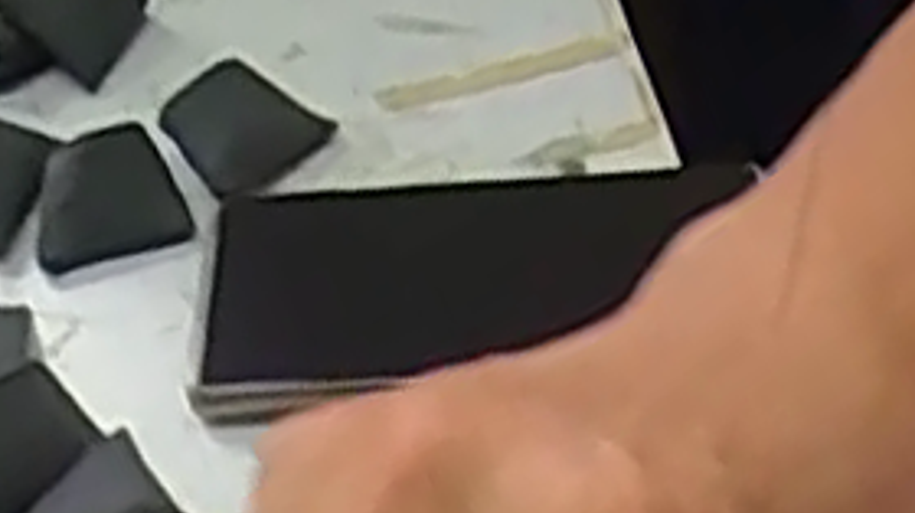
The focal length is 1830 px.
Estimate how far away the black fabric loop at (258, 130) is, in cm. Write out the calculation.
Edge pixels: (217, 202), (327, 117)
Physical span ≈ 4.1 cm
Span in the image = √((327 - 217)² + (202 - 117)²) = 139 px
Distance = focal length · physical span / span in the image = 1830 · 4.1 / 139 = 54.0 cm
